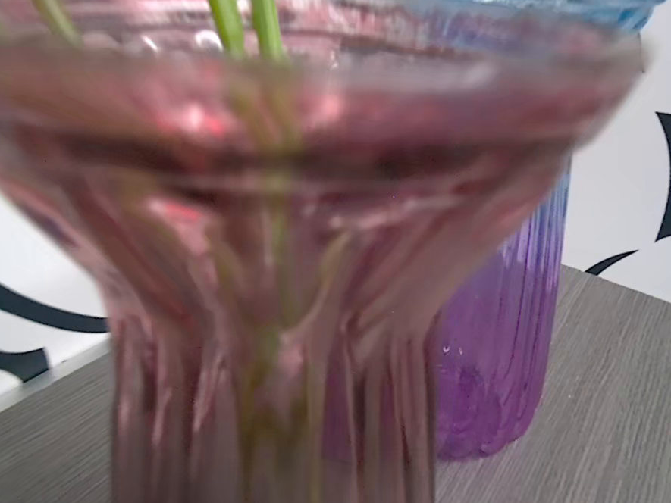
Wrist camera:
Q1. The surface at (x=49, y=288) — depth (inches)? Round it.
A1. 13in.

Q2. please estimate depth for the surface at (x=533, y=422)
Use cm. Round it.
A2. 31cm.

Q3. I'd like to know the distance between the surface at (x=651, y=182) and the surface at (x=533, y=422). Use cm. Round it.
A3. 29cm.

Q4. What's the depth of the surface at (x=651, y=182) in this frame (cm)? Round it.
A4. 48cm.

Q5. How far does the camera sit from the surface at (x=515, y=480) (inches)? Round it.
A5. 11in.

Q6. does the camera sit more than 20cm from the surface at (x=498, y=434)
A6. Yes.

